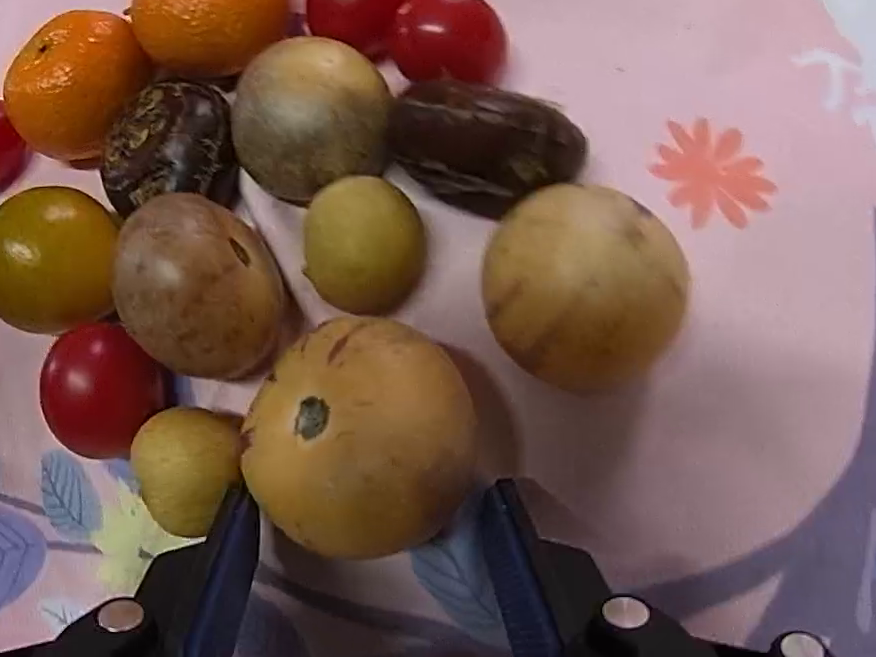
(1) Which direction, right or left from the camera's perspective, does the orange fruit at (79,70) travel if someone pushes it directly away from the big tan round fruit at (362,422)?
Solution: Left.
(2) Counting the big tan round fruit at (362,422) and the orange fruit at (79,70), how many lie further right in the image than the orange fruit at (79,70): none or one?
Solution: One.
